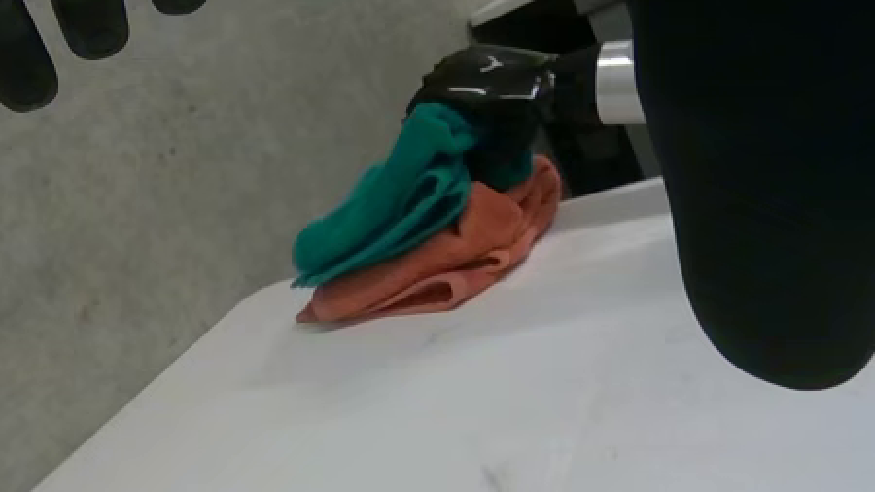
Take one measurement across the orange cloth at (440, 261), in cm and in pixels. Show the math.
Real size: about 22.7 cm
Edges: (354, 320), (561, 181)
Size in the image = sqrt((561 - 354)^2 + (320 - 181)^2) = 249 px
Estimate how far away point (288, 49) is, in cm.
118.2
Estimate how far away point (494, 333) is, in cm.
55.9
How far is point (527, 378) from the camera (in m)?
0.482
